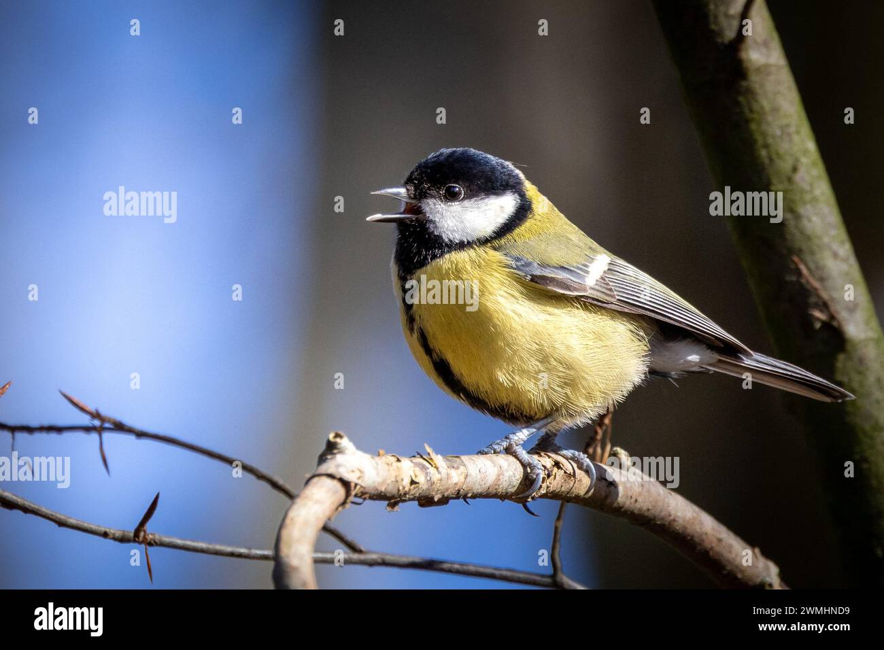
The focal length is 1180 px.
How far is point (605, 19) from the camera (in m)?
0.404
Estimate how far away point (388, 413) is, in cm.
40.5
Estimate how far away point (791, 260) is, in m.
0.288
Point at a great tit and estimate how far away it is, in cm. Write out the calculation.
Position in the image: (541, 308)
Opposite edges: (371, 216), (842, 400)
Size in the image = √((842 − 371)² + (400 − 216)²) = 506 px
Physical size ≈ 13.0 cm
Depth = focal length × physical size / size in the image = 1180 × 13.0 / 506 = 30.3 cm
